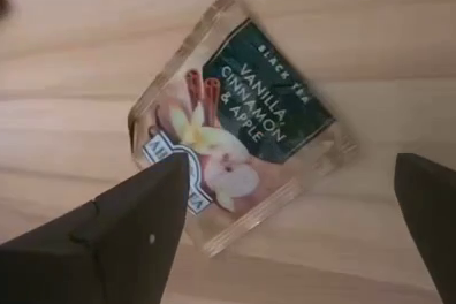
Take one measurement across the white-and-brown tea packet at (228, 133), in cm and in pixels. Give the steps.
Real size ~ 6.5 cm
Opposite edges: (171, 61), (284, 203)
Apparent size = sqrt((284 - 171)**2 + (203 - 61)**2) = 181 px
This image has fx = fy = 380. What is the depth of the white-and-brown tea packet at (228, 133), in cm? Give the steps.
Depth = focal length * real size / apparent size = 380 * 6.5 / 181 = 13.6 cm
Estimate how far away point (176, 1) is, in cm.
13.3
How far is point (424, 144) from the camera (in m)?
0.104
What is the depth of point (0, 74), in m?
0.187
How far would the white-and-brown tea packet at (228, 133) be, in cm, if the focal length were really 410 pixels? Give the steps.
Depth = focal length * real size / apparent size = 410 * 6.5 / 181 = 14.7 cm
